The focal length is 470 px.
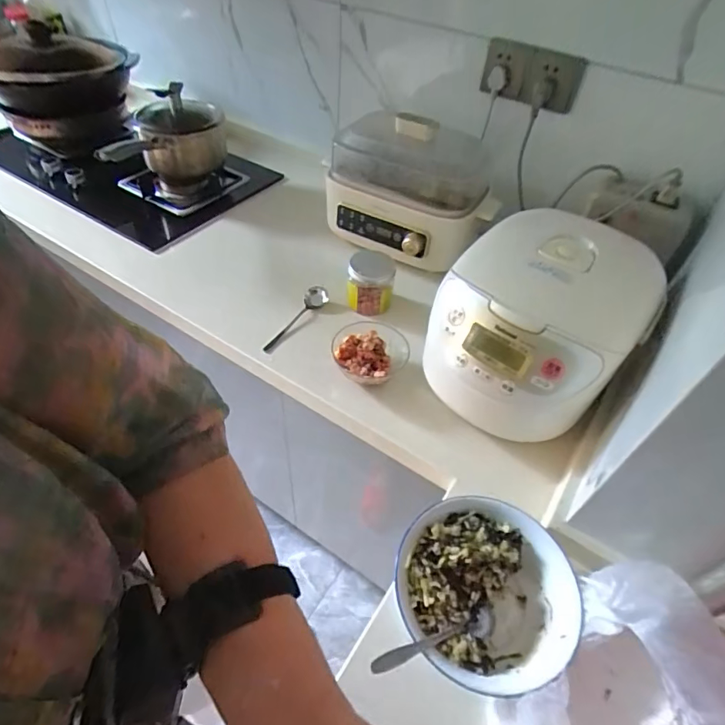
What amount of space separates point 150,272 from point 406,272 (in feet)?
1.999

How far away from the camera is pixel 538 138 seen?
0.864 m

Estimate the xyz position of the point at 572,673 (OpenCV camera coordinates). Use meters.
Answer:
(0.221, 0.327, 0.493)

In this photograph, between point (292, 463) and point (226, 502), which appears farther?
point (292, 463)

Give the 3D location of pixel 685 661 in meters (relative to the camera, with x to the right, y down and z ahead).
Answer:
(0.278, 0.257, 0.404)

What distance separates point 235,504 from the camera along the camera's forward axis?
31.6cm

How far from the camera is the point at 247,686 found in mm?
252

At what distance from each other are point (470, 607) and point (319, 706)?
11.93 inches

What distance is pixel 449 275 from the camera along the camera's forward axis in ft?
2.104

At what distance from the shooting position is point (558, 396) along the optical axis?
1.880 ft

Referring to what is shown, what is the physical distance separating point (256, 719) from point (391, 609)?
0.310m

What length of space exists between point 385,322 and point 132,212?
0.752 m

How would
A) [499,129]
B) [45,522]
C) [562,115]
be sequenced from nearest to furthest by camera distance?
1. [45,522]
2. [562,115]
3. [499,129]

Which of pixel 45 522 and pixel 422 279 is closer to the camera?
pixel 45 522

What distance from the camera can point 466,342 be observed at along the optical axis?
0.607m

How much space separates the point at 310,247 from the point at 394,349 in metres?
0.364

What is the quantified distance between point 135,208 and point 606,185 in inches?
41.07

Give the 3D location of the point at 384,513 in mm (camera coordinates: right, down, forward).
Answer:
(68, 469, 1456)

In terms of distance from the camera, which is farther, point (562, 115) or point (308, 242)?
point (308, 242)

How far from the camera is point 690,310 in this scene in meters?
0.672

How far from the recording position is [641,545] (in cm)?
52.8

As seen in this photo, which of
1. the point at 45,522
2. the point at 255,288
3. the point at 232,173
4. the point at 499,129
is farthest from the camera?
the point at 232,173

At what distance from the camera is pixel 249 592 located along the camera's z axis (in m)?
0.282
